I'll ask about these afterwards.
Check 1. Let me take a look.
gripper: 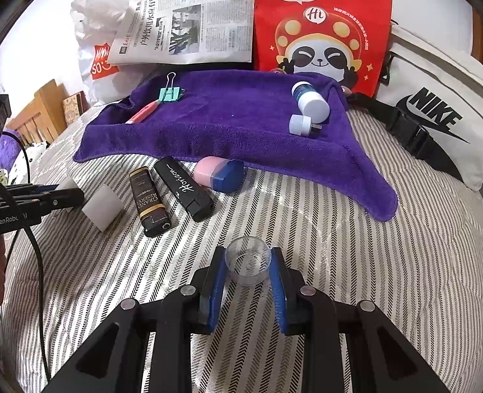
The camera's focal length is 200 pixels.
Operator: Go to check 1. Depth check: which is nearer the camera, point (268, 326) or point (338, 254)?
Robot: point (268, 326)
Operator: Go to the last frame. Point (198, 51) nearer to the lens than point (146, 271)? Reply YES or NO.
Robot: NO
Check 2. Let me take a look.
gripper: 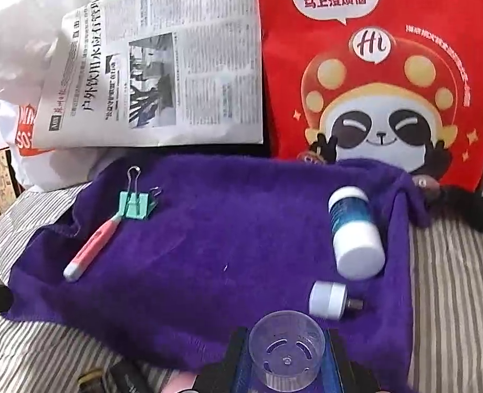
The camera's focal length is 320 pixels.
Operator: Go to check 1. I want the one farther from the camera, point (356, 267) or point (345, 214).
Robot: point (345, 214)
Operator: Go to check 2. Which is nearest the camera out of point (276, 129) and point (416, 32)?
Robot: point (416, 32)
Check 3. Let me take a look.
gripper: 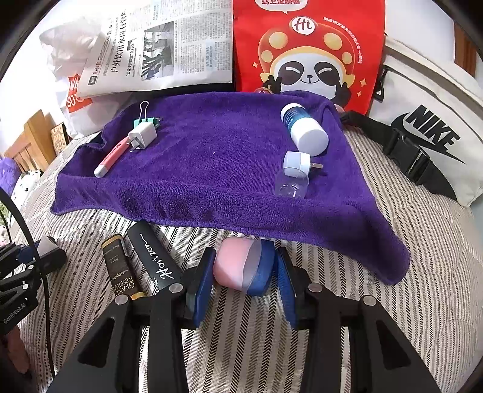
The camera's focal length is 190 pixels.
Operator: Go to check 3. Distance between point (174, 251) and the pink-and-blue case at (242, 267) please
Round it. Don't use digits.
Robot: six centimetres
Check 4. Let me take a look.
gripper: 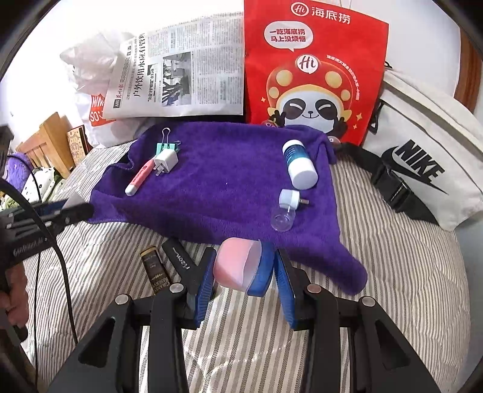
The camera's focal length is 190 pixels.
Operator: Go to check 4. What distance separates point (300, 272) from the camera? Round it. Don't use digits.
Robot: nine centimetres
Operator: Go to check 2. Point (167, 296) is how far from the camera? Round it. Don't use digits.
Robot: twenty-four centimetres
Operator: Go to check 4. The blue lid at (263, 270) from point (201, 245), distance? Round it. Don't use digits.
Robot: eleven centimetres
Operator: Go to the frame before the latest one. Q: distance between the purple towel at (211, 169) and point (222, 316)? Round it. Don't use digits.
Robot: thirteen centimetres
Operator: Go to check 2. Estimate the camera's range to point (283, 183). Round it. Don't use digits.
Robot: thirty-two centimetres
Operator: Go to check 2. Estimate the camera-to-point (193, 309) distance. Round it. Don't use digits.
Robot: twenty-two centimetres
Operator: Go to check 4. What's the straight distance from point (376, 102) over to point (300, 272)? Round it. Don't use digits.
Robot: thirty-two centimetres
